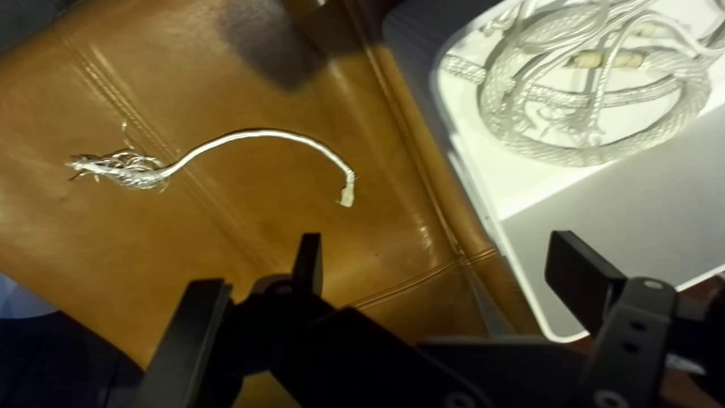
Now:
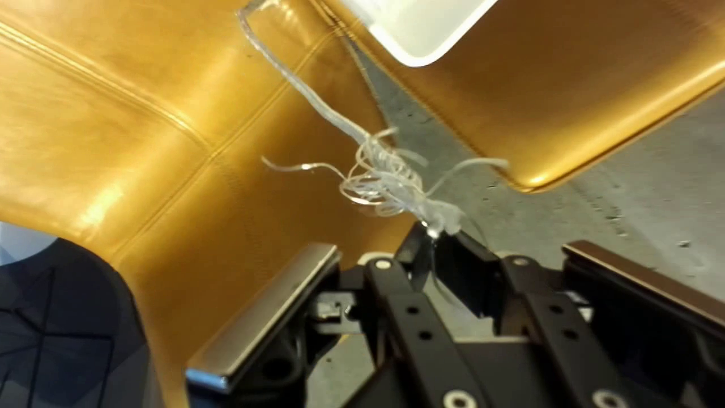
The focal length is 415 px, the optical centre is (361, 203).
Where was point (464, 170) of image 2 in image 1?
out of view
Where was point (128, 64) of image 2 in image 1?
[278, 238]
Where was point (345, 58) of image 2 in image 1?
[465, 288]
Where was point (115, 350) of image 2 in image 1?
out of view
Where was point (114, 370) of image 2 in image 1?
out of view
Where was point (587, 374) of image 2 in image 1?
on the gripper
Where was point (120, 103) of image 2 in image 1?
[253, 264]
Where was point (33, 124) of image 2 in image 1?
[173, 262]
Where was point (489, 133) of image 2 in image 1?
out of view
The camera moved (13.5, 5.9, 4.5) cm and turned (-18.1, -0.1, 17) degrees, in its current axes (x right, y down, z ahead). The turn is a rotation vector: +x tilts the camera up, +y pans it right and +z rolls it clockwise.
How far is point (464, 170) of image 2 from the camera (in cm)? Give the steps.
Same point in image 1: out of view, so can't triangulate
Depth ≈ 48.8 cm
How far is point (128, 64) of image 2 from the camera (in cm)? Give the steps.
Same point in image 1: (278, 238)
Lens distortion: small
With the camera's turn undone = (278, 238) rotated by (18.1, 0.1, -17) degrees = (272, 130)
Shift in x = 272 − 128 = 144 px
Pixels from centre = 272 − 361 = -89 px
Depth = (focal length × move right − pixels from centre × move ahead) ÷ shift = (415 × 13.5 − (-89) × 4.5) ÷ 144 = (5602.5 − (-400.5)) ÷ 144 = 6003 ÷ 144 = 41.7 cm
